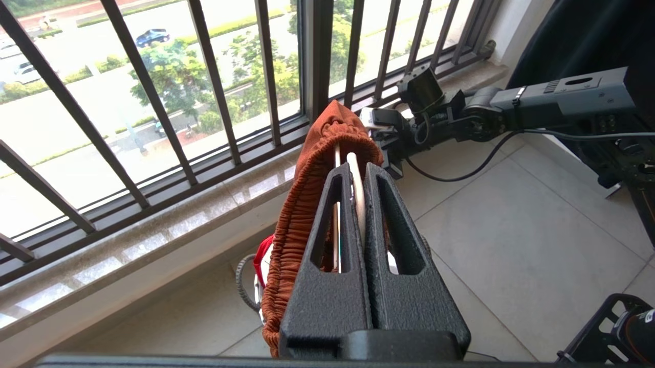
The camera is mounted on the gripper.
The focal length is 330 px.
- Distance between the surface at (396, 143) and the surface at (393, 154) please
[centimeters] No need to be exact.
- Roughly 2 centimeters
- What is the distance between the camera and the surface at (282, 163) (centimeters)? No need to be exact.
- Roughly 100 centimeters
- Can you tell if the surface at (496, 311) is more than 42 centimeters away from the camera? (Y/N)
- Y
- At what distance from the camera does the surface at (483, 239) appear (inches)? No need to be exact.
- Roughly 46 inches
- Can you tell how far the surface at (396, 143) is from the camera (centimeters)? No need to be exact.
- Roughly 56 centimeters
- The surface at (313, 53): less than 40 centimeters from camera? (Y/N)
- N
